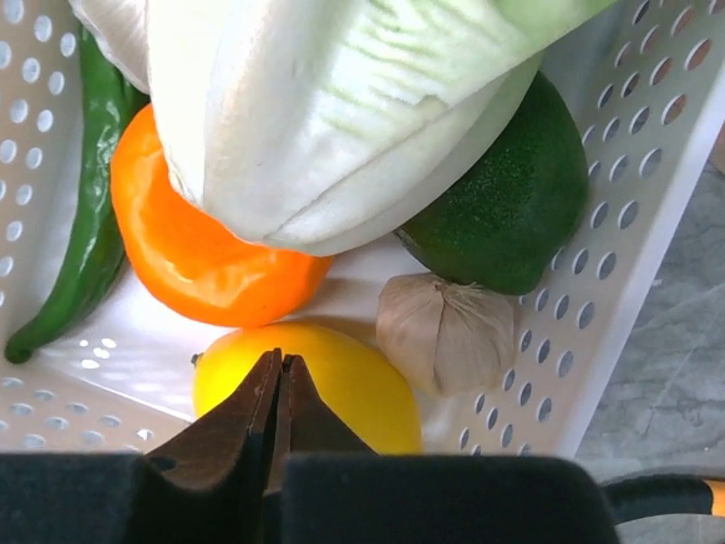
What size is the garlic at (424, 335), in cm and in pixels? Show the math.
Real size ~ 4.5 cm
Edges: (376, 335), (513, 335)
Size in the image = 513 - 376 = 137 px
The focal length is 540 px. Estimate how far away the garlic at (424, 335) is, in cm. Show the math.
Depth = focal length * real size / size in the image = 540 * 4.5 / 137 = 17.7 cm
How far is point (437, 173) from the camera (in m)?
0.12
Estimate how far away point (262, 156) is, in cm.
10.6
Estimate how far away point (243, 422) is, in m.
0.09
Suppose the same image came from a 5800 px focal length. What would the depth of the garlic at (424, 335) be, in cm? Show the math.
Depth = focal length * real size / size in the image = 5800 * 4.5 / 137 = 190.5 cm
